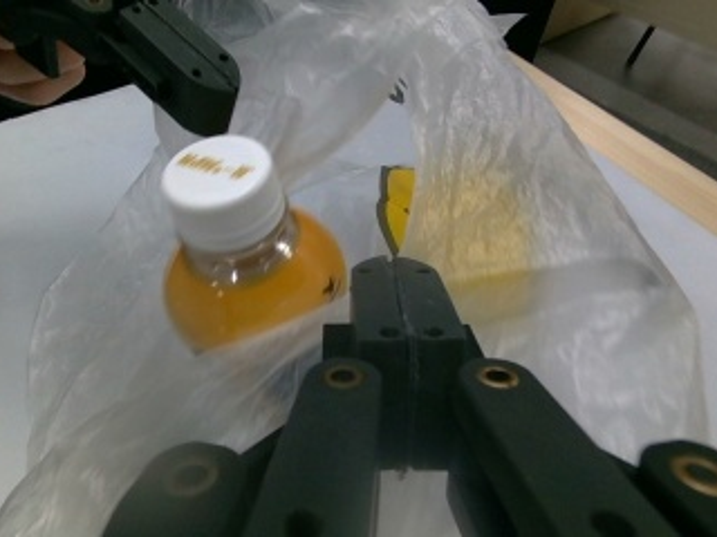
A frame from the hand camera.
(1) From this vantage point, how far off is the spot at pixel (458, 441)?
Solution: 75 millimeters.
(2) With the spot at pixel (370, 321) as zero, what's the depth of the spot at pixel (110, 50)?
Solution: The spot at pixel (110, 50) is farther by 67 millimeters.
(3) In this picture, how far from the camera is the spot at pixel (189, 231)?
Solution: Somewhere near 127 millimeters.
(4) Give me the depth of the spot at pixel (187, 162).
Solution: Approximately 128 millimeters.
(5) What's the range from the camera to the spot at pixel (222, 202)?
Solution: Around 120 millimeters.
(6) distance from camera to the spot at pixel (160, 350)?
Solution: It's about 281 millimeters away.
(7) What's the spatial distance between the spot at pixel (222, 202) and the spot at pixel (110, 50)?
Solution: I get 75 millimeters.
